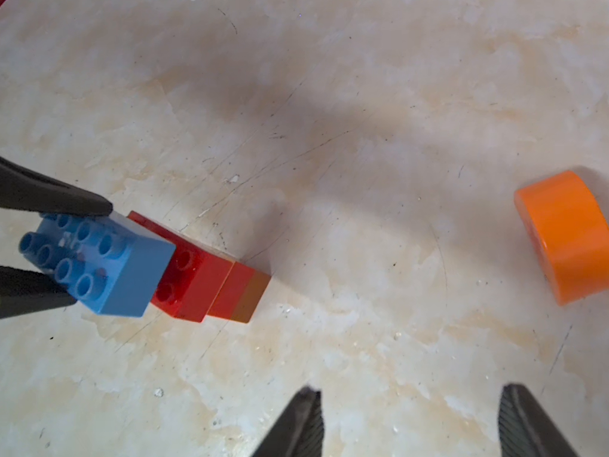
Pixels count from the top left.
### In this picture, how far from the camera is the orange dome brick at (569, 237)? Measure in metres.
Around 0.174 m.

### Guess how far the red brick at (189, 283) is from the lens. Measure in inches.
That's 8.7 in.

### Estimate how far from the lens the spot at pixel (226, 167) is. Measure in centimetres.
Estimated at 34.3 cm.

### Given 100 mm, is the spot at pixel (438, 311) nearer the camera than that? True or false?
false

